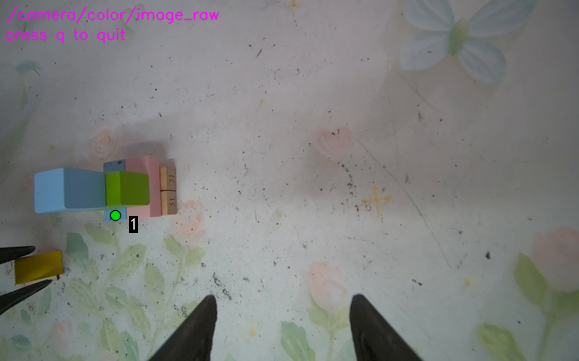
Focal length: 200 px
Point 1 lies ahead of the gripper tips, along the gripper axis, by 11.8 cm.
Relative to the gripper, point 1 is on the left.
